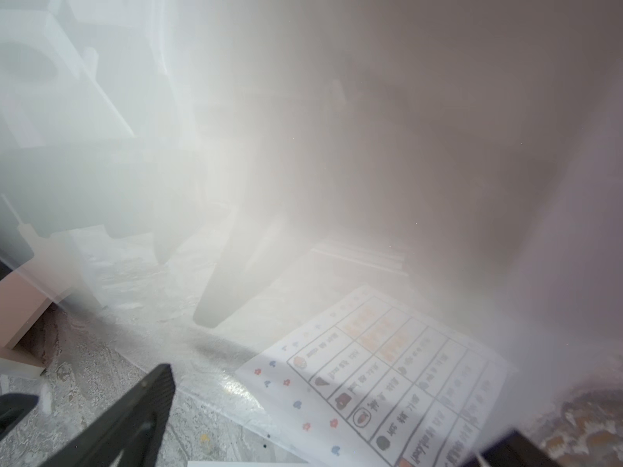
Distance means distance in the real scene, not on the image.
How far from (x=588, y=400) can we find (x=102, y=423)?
246 millimetres

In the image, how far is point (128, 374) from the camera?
0.247 meters

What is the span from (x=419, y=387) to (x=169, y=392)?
5.93 inches

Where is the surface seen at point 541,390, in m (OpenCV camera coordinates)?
(0.143, 0.092, 0.175)

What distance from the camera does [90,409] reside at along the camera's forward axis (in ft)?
0.793

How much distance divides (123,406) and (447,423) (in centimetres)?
9.7

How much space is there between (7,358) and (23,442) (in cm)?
8.0

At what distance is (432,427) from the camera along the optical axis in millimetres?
172

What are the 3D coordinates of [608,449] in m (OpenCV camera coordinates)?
(0.165, 0.113, 0.159)

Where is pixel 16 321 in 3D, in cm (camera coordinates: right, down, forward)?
(-35.6, 9.9, 29.6)

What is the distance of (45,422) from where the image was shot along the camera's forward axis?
0.249m

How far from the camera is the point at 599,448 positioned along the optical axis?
0.160m

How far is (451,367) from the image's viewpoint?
0.179 m

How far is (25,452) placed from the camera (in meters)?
0.241

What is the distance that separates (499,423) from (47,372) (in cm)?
41.9

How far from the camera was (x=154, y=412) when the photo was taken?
0.082 m

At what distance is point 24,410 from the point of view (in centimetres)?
10.2
